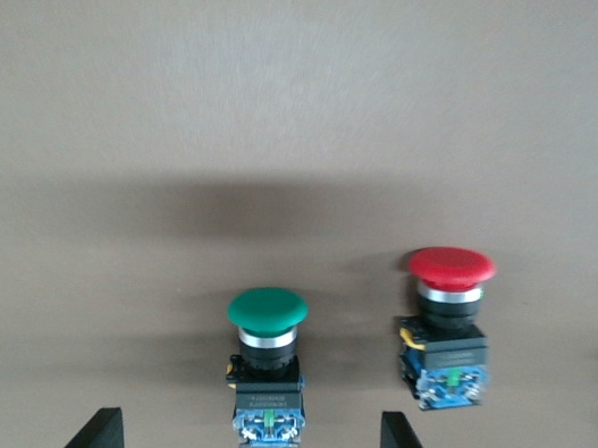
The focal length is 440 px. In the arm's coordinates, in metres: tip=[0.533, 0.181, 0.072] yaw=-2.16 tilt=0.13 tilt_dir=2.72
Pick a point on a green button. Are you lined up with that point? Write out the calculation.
Green button: pixel (269, 369)
Where the gripper would land: (259, 360)
Error right in the picture: about 0.005 m
Error up in the picture: about -0.005 m
Picture right, in the arm's axes = (cos(yaw), sin(yaw)) = (cos(-2.16), sin(-2.16)) = (-0.556, -0.831)
Picture up, in the arm's axes = (-sin(yaw), cos(yaw)) = (0.831, -0.556)
Move = error right * picture right + error up * picture up = 0.005 * (-0.556, -0.831) + (-0.005) * (0.831, -0.556) = (-0.007, -0.001) m
New position = tip + move = (0.533, 0.181) + (-0.007, -0.001) = (0.526, 0.180) m
Distance to move = sqrt((-0.007)^2 + (-0.001)^2) = 0.007 m
Lined up (within 0.02 m)? 0.007 < 0.02, so yes
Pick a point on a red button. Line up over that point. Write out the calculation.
Red button: pixel (448, 329)
Where the gripper would land: (259, 360)
Error right in the picture: about 0.092 m
Error up in the picture: about 0.013 m
Picture right, in the arm's axes = (cos(yaw), sin(yaw)) = (cos(-2.16), sin(-2.16)) = (-0.556, -0.831)
Picture up, in the arm's axes = (-sin(yaw), cos(yaw)) = (0.831, -0.556)
Move = error right * picture right + error up * picture up = 0.092 * (-0.556, -0.831) + 0.013 * (0.831, -0.556) = (-0.040, -0.084) m
New position = tip + move = (0.533, 0.181) + (-0.040, -0.084) = (0.493, 0.097) m
Distance to move = sqrt((-0.040)^2 + (-0.084)^2) = 0.093 m
Lined up already (within 0.02 m)? 0.093 >= 0.02, so no
